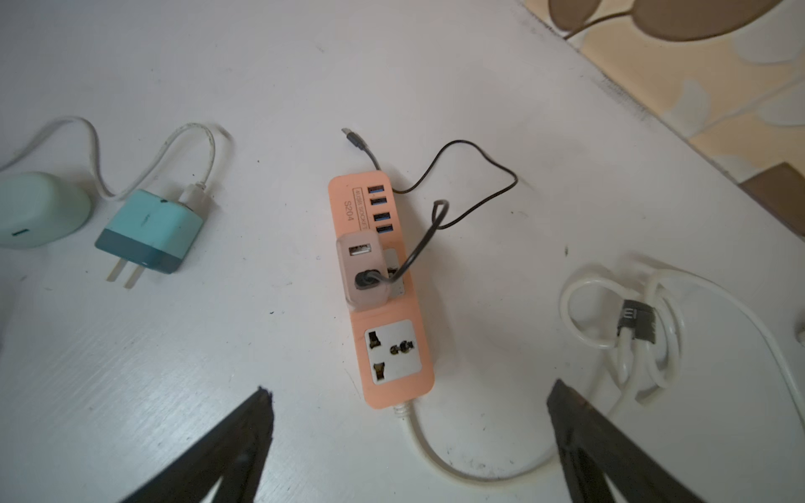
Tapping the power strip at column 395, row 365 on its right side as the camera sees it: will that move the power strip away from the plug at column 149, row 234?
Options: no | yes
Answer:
no
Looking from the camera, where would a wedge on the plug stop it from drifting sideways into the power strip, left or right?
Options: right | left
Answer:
right
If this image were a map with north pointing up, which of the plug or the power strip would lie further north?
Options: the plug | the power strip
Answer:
the plug
